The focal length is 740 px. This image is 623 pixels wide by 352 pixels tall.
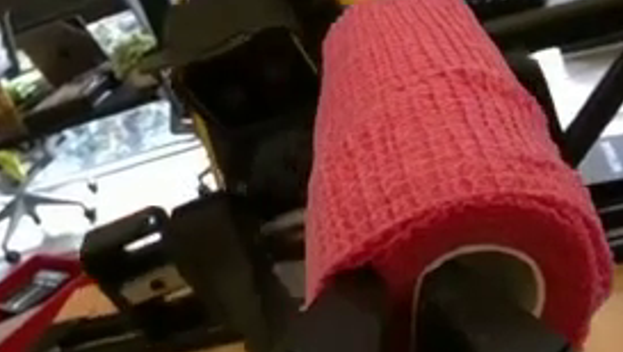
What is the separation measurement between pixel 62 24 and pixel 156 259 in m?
2.283

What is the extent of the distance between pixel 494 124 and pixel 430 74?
0.018m

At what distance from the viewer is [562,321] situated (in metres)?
0.102

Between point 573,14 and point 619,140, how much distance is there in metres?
0.214

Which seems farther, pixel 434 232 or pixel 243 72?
pixel 243 72

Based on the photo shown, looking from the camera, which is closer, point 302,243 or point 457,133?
point 457,133

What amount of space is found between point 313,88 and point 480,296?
0.617ft

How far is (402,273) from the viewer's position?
0.319 feet

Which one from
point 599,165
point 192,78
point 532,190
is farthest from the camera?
point 599,165

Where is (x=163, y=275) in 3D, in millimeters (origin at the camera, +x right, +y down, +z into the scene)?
(-57, 38, 286)

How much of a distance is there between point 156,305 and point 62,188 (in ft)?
11.696

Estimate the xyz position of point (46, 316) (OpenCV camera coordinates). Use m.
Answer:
(-0.858, 0.455, 2.406)

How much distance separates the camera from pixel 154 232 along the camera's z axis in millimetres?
279

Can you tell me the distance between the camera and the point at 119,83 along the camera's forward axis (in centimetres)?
211.6

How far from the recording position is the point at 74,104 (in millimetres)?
2082

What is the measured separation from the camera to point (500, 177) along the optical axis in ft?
0.318

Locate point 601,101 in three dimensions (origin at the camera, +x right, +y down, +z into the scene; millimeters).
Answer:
(230, -59, 579)

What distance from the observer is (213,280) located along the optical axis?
25.4cm

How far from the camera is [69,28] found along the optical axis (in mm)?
2369

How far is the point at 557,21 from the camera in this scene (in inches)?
35.60

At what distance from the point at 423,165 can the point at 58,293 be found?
8.556 feet

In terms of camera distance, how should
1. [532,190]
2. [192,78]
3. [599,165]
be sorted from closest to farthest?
[532,190] → [192,78] → [599,165]

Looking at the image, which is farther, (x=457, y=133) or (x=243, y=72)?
(x=243, y=72)
